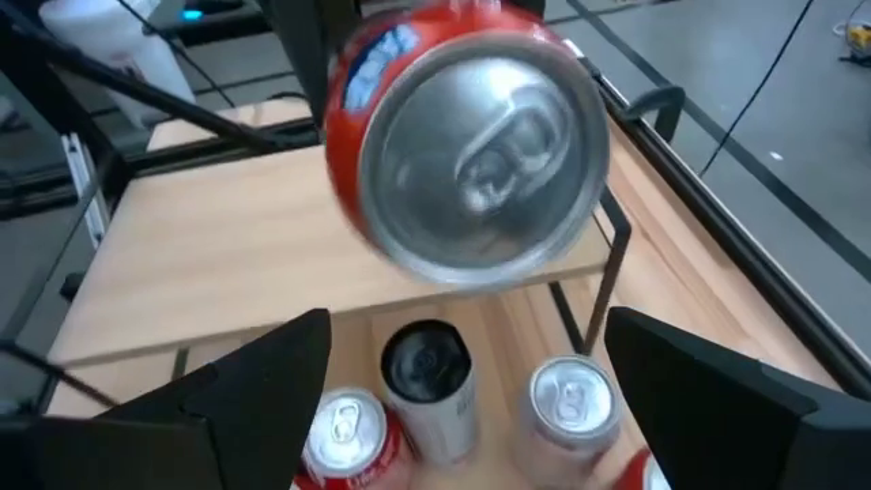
Find the offset of the silver-topped can at <358, 456> from the fingertip point, expressed in the gripper frame. (Unit: inches)
=> Left 2.1 in / down 6.1 in / forward 4.2 in.
Find the offset of the silver can at <428, 372> from the fingertip point, expressed in the gripper frame. (Unit: inches)
=> Left 0.5 in / down 4.1 in / forward 4.8 in.
